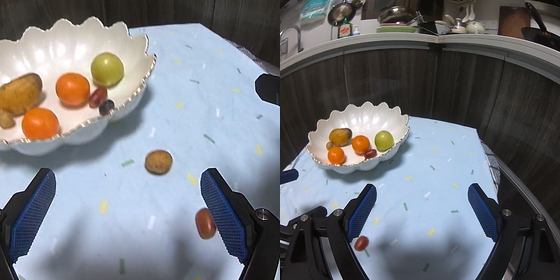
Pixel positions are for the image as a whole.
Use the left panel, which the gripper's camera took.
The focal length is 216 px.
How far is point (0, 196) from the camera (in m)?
0.202
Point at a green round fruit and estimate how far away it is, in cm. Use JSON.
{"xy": [107, 69], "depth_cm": 29.2}
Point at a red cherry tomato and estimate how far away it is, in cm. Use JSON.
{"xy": [205, 222], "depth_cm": 16.6}
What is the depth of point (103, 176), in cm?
22.3
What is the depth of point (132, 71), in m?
0.305
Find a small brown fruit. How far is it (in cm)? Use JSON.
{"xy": [158, 162], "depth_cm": 20.9}
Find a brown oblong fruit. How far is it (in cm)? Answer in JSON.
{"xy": [18, 95], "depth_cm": 26.1}
